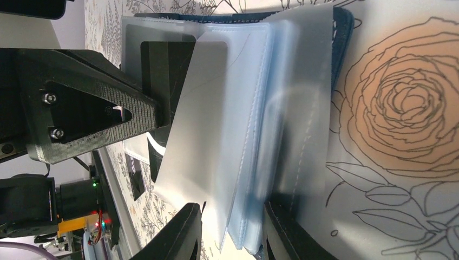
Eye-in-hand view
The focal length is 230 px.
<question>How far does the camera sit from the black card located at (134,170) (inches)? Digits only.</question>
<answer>10.7</answer>
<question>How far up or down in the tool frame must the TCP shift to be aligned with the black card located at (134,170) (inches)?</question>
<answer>3.3 down</answer>
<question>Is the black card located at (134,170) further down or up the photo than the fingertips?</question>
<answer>up</answer>
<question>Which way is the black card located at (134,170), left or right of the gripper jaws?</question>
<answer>left</answer>
